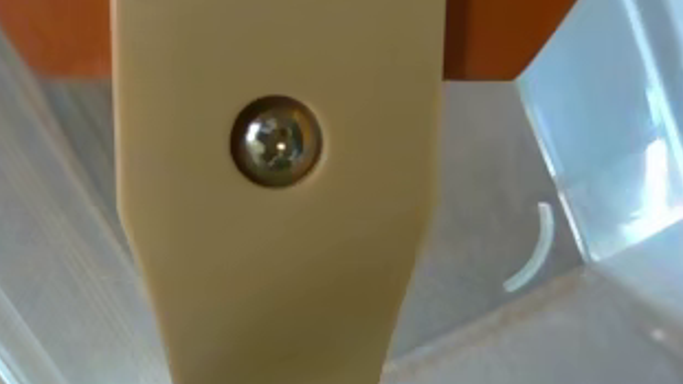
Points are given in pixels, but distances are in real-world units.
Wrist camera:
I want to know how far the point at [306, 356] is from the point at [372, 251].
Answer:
0.014 m
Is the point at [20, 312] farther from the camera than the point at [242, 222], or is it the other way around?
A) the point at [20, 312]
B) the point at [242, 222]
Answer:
A
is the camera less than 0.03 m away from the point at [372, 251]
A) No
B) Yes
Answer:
A
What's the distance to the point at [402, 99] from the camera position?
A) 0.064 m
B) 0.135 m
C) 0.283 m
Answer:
A
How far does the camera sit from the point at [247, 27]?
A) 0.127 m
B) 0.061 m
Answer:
B
